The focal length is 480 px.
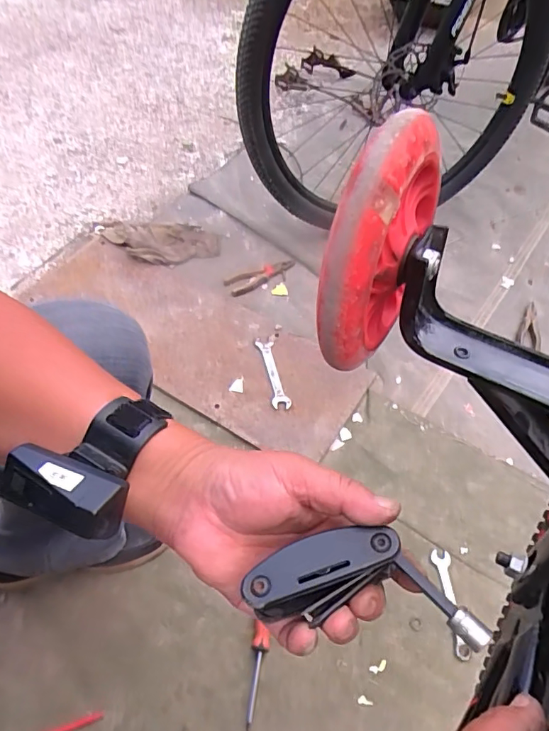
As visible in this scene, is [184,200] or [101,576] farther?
[184,200]

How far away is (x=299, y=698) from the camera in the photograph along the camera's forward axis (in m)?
0.63

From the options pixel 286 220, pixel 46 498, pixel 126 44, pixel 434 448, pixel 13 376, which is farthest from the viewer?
pixel 126 44

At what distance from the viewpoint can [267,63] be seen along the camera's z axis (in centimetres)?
90.6

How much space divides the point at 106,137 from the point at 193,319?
2.680 ft

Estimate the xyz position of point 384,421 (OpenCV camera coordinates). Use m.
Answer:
(0.209, 0.106, 0.906)

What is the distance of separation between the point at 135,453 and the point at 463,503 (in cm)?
68.5

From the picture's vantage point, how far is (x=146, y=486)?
0.955 feet

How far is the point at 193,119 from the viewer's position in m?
1.57

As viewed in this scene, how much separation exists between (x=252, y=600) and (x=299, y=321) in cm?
80.4

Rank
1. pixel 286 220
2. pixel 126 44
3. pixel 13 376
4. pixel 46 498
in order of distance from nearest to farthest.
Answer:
pixel 46 498, pixel 13 376, pixel 286 220, pixel 126 44

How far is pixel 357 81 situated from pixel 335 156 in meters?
0.46

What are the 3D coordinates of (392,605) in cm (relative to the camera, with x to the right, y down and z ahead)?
(17.3, 35.3, 68.5)

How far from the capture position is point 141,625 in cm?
69.2

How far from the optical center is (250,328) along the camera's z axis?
100.9 centimetres

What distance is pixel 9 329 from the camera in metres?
0.32

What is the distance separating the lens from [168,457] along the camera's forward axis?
11.54 inches

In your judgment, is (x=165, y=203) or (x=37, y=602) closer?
(x=37, y=602)

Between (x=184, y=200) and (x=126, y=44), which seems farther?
(x=126, y=44)

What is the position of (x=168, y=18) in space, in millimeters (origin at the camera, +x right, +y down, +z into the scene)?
(-411, -1347, 1972)

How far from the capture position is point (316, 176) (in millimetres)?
1331

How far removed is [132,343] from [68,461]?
0.23 m

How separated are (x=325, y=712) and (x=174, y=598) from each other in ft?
0.86
